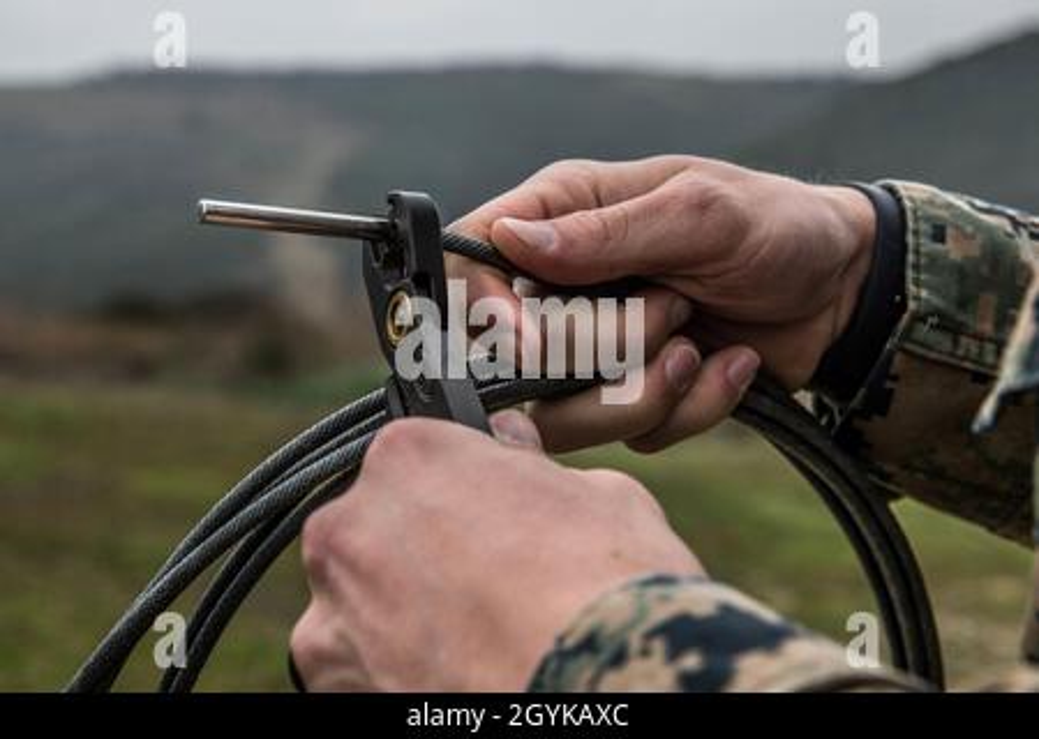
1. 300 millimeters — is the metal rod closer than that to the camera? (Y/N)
N.
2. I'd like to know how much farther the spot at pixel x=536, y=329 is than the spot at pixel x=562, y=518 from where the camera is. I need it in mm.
194 millimeters.
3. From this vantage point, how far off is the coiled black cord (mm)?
687 millimeters.
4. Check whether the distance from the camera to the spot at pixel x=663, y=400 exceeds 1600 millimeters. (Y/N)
N.
